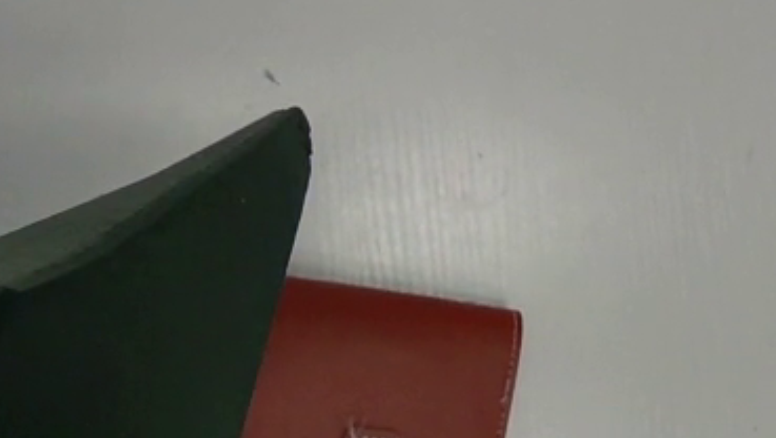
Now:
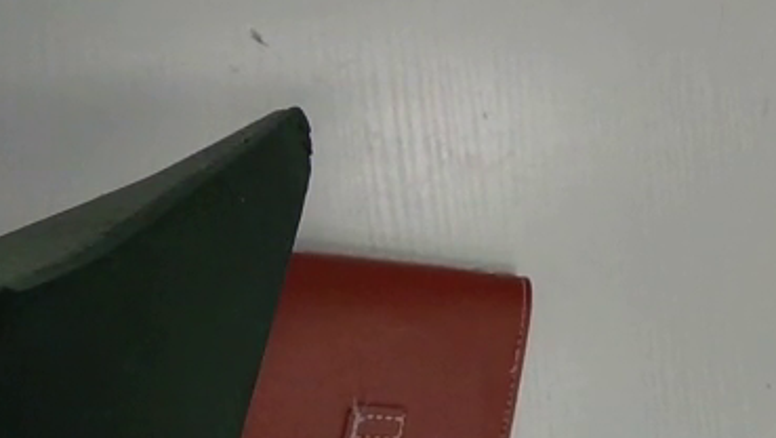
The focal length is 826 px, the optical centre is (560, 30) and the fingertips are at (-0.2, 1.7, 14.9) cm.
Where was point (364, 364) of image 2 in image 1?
[359, 387]
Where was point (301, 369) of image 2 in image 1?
[298, 389]
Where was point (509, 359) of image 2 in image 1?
[500, 388]
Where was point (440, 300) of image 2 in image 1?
[434, 328]
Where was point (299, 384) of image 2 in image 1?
[298, 403]
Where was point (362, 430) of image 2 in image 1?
out of view
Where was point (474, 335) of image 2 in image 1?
[466, 364]
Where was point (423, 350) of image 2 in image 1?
[417, 376]
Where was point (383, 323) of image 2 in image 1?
[379, 347]
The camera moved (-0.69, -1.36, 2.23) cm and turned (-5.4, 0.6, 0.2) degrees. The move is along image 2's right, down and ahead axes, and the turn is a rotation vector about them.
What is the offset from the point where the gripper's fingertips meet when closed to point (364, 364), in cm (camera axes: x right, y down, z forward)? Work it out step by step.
Same point in image 1: (359, 387)
Lens distortion: small
Without the rotation = (359, 387) rotated by (5.4, -0.6, -0.2) degrees = (358, 299)
Disparity in y = 299 - 364 = -65 px
Pixels from centre = 299 - 30 = 269 px
Depth = (focal length * move down - pixels from centre * move ahead) / disparity = (826 * (-1.36) - 269 * 2.23) / (-65) = (-1123.36 - 599.87) / (-65) = -1723.23 / (-65) = 26.5 cm
Right of the camera = (x - centre x) * depth / focal length = (364 - 560) * 26.5 / 826 = -6.3 cm
Down from the camera = (y - centre y) * depth / focal length = (364 - 30) * 26.5 / 826 = 10.7 cm
From the fingertips = (right, down, depth) - fingertips = (-6.3, 10.7, 26.5) - (-0.2, 1.7, 14.9) = (-6.1, 9.0, 11.6) cm
Between the fingers? no
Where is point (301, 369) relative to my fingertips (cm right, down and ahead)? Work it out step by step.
Same point in image 1: (298, 389)
Lens distortion: small
Without the rotation = (298, 389) rotated by (5.4, -0.6, -0.2) degrees = (299, 302)
Disparity in y = 302 - 369 = -67 px
Pixels from centre = 302 - 30 = 272 px
Depth = (focal length * move down - pixels from centre * move ahead) / disparity = (826 * (-1.36) - 272 * 2.23) / (-67) = (-1123.36 - 606.56) / (-67) = -1729.92 / (-67) = 25.8 cm
Right of the camera = (x - centre x) * depth / focal length = (301 - 560) * 25.8 / 826 = -8.1 cm
Down from the camera = (y - centre y) * depth / focal length = (369 - 30) * 25.8 / 826 = 10.6 cm
From the fingertips = (right, down, depth) - fingertips = (-8.1, 10.6, 25.8) - (-0.2, 1.7, 14.9) = (-7.9, 8.9, 10.9) cm
Between the fingers? no
